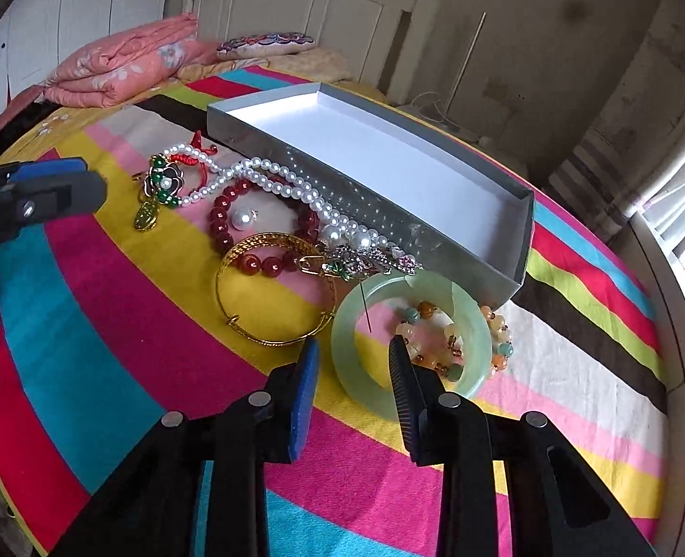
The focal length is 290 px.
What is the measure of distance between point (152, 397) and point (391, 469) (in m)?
0.110

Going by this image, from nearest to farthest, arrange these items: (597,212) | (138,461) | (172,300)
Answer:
1. (138,461)
2. (172,300)
3. (597,212)

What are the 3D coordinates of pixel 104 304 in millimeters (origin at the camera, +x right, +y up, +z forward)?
(-131, -15, 119)

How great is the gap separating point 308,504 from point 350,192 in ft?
0.561

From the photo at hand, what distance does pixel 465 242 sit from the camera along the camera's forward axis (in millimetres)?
207

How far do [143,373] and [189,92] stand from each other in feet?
1.293

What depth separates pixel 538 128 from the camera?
764 millimetres

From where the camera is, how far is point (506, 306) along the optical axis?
179 mm

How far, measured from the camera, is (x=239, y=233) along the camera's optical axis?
6.62 inches

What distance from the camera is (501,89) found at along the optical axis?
750mm

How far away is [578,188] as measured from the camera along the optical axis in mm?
553

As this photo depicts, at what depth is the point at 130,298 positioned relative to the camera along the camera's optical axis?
4.98 inches

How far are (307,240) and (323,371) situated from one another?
0.075 m

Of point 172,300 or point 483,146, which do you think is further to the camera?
point 483,146

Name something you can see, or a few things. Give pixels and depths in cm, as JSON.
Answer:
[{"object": "striped multicoloured bedspread", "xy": [115, 340], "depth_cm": 11.1}]

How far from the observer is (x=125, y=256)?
0.140 metres

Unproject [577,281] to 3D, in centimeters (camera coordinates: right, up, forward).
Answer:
(23.3, -0.4, 21.9)

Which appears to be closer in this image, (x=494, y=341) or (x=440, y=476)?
(x=440, y=476)
